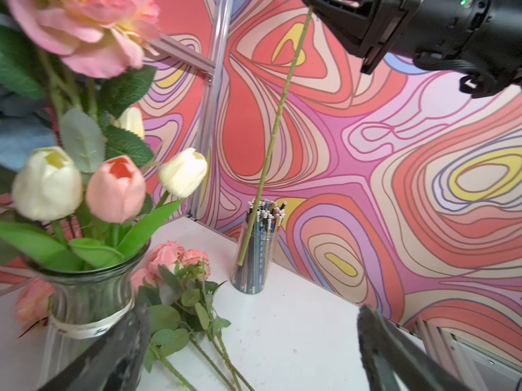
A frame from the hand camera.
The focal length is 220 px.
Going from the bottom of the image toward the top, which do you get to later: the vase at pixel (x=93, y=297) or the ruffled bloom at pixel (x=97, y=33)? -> The ruffled bloom.
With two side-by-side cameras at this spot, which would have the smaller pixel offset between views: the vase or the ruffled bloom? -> The vase.
